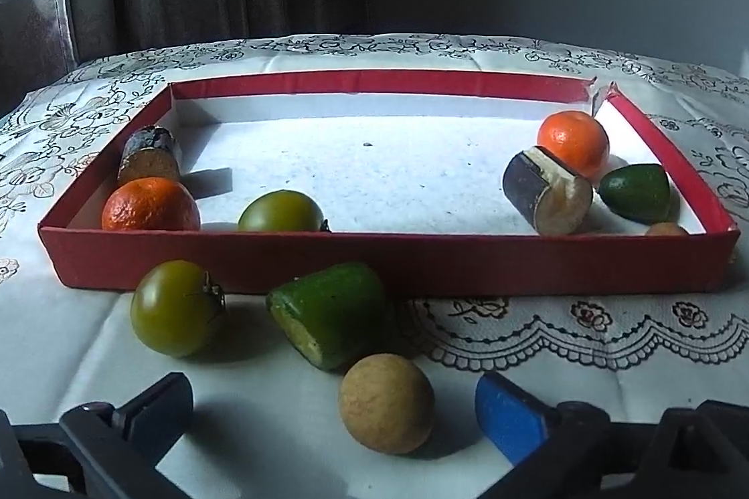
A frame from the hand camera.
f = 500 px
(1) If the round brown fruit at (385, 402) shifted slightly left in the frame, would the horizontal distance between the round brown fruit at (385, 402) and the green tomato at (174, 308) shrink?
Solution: yes
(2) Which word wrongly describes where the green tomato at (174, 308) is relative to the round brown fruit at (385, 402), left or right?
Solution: right
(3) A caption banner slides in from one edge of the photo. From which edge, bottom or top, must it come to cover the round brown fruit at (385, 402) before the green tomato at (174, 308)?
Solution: bottom
